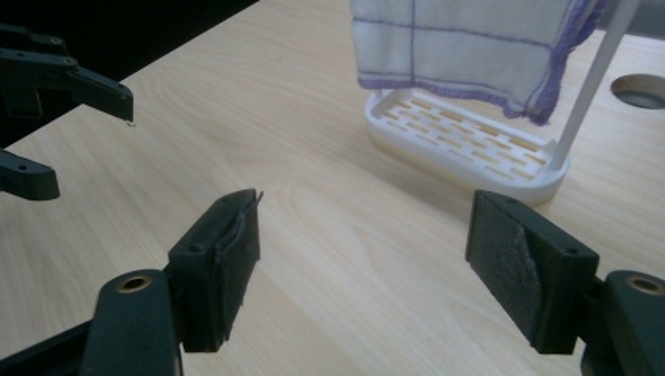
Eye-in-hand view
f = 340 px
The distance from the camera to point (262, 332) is 0.222 metres.
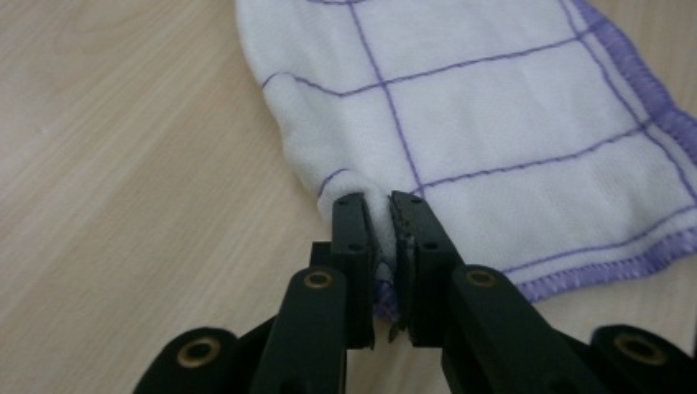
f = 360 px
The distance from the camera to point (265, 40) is 0.129 metres.
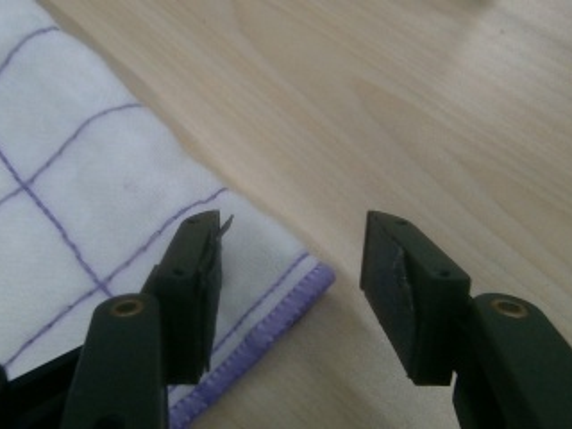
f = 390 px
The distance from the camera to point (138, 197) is 0.128 metres.
